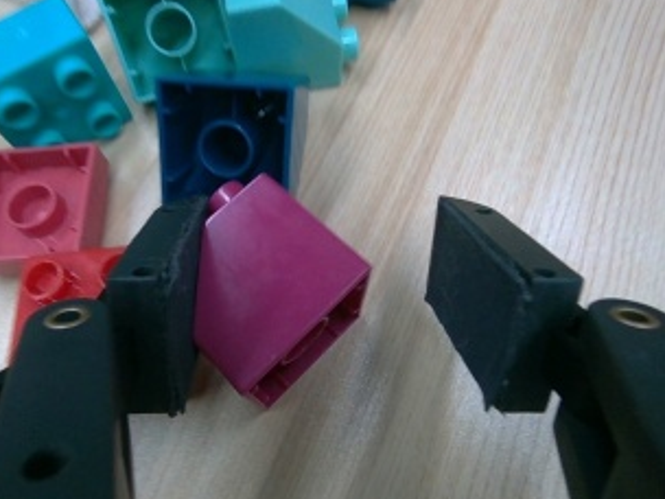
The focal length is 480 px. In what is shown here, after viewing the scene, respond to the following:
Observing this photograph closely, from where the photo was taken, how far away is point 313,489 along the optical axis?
0.10 metres

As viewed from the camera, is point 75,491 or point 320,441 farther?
point 320,441

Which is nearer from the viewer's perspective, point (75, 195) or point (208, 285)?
point (208, 285)

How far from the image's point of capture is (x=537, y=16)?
154 millimetres

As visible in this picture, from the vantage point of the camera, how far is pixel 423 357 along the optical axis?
0.11 m

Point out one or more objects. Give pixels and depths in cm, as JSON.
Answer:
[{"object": "upturned red brick", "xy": [31, 209], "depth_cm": 11.6}, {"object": "tilted magenta brick", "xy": [278, 281], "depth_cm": 8.6}, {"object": "upturned blue brick", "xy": [228, 143], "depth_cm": 11.2}, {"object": "cyan brick", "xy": [38, 84], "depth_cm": 11.0}]

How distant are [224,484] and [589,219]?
4.30 inches

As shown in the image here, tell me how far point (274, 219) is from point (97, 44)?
10.8 cm

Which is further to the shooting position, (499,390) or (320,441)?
(320,441)

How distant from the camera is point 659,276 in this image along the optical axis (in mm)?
120

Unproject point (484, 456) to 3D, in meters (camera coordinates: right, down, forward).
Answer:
(0.032, 0.044, 0.104)

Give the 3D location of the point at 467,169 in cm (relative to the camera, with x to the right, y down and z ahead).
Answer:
(3.6, -2.2, 13.2)

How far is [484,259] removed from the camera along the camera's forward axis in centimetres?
8.5

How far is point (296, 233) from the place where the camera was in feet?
0.29

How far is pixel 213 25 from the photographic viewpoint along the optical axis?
13.0 centimetres

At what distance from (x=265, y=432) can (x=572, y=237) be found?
8.9 cm

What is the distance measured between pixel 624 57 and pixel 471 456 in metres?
0.12

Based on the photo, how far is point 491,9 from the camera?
15.5 cm
